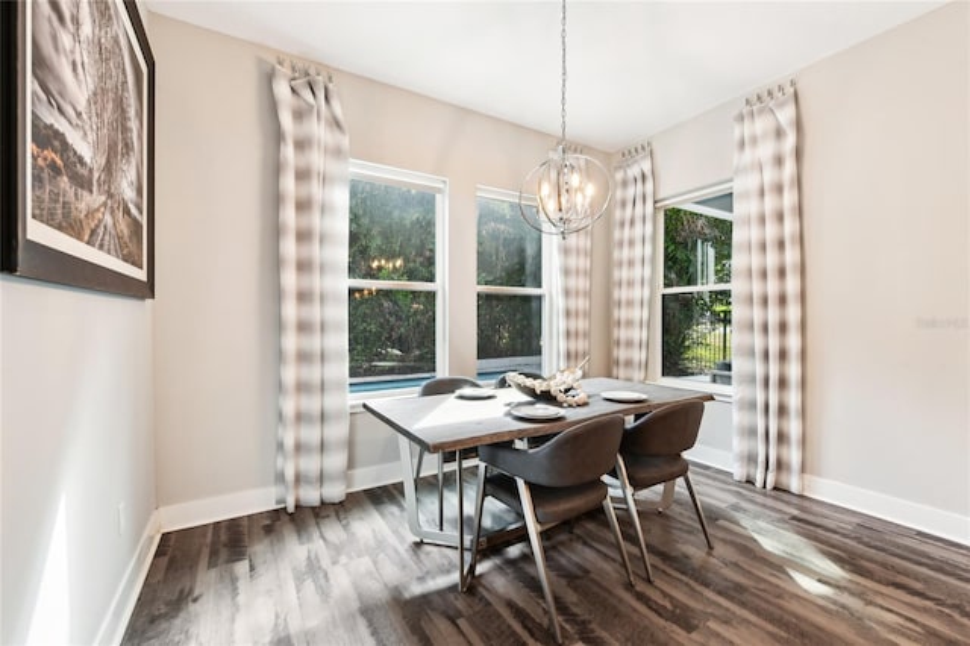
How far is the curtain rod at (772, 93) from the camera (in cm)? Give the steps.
Edges: (744, 102), (795, 85)
Actual size ~ 39.7 cm
Apparent size = sqrt((795 - 744)**2 + (102 - 85)**2) = 54 px
Focal length ~ 440 px
Depth = focal length * actual size / apparent size = 440 * 39.7 / 54 = 323.5 cm
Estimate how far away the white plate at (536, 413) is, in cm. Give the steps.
Edges: (508, 412), (564, 412)
Actual size ~ 27.9 cm
Apparent size = 564 - 508 = 56 px
Depth = focal length * actual size / apparent size = 440 * 27.9 / 56 = 219.2 cm
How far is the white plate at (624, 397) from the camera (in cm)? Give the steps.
Edges: (600, 397), (648, 397)
Actual size ~ 27.4 cm
Apparent size = 648 - 600 = 48 px
Depth = focal length * actual size / apparent size = 440 * 27.4 / 48 = 251.2 cm
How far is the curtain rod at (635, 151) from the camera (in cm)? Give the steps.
Edges: (618, 158), (652, 147)
Actual size ~ 34.1 cm
Apparent size = sqrt((652 - 618)**2 + (158 - 147)**2) = 36 px
Depth = focal length * actual size / apparent size = 440 * 34.1 / 36 = 416.8 cm
